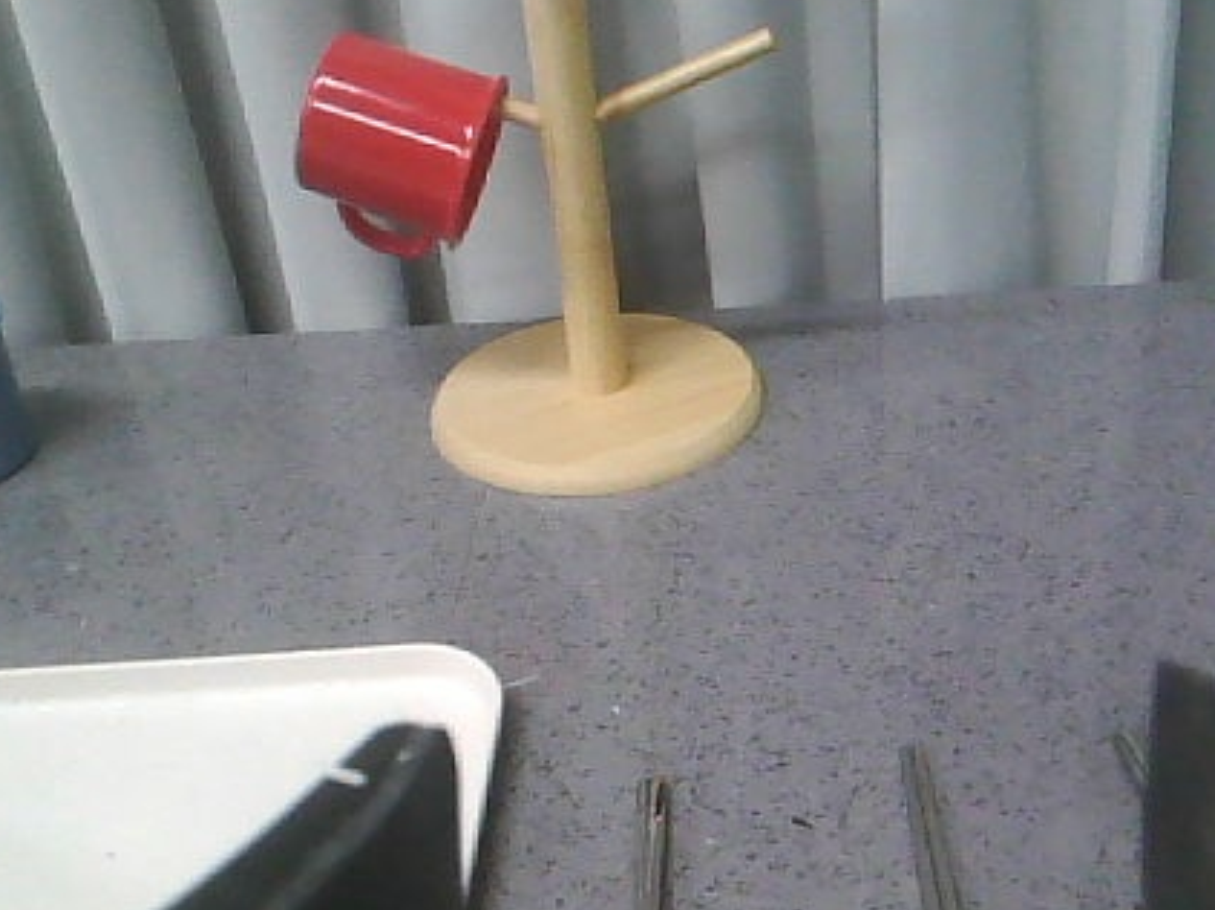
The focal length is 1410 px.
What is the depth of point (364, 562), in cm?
55.1
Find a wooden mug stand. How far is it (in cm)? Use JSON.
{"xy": [603, 401], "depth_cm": 63.0}
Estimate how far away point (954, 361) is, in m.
0.68
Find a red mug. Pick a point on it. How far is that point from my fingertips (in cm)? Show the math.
Where the fingertips would meet: at (819, 816), depth ≈ 11.7 cm
Red mug: at (398, 128), depth ≈ 54.5 cm
Forward = object depth - fingertip depth = 54.5 - 11.7 = 42.8 cm
Right of the fingertips ≈ -15.0 cm
Down from the fingertips ≈ -14.7 cm
Distance = √(forward² + right² + down²) = √(42.8² + (-15.0)² + (-14.7)²) = 47.7 cm
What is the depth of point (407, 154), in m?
0.55
